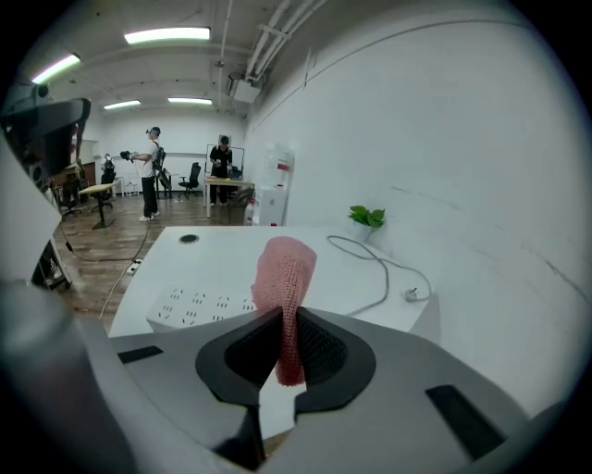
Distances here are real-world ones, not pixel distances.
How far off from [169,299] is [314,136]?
1410mm

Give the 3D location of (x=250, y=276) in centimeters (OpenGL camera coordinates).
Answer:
(-10.9, -9.4, -32.8)

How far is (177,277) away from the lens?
0.850 feet

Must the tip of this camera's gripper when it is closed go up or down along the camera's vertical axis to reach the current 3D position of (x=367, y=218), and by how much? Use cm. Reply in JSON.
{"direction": "up", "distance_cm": 14.7}

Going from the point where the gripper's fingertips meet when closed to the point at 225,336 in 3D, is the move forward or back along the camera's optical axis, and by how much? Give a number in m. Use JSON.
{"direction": "back", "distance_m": 0.051}

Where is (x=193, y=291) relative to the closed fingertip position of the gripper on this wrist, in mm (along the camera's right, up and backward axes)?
(-173, -42, -104)

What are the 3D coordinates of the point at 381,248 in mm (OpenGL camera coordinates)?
(453, -55, -666)

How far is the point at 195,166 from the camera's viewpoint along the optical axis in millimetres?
3682

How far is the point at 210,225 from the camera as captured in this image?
2369 mm

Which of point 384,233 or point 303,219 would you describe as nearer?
point 384,233

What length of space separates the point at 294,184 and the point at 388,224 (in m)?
1.039

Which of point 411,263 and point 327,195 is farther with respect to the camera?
point 327,195

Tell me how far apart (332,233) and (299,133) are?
1.229 meters

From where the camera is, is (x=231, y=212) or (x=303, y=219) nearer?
(x=303, y=219)

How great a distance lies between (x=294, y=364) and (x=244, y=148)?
198.57 inches

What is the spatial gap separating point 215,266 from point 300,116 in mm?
1710

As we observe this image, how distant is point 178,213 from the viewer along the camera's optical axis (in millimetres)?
2549

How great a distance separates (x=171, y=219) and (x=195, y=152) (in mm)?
3004

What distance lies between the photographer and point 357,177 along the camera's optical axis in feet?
2.536

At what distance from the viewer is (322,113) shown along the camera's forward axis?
0.963 metres

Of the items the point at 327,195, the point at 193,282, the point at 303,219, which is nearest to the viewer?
the point at 193,282

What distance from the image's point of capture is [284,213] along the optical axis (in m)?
1.635

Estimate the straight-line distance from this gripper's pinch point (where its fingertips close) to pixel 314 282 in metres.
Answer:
0.263

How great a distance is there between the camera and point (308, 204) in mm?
1237

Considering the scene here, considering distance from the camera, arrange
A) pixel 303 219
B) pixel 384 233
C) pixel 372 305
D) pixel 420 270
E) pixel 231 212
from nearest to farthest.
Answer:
pixel 372 305
pixel 420 270
pixel 384 233
pixel 303 219
pixel 231 212

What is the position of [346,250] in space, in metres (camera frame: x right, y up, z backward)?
(0.220, -0.053, -0.580)

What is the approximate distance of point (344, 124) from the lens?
790mm
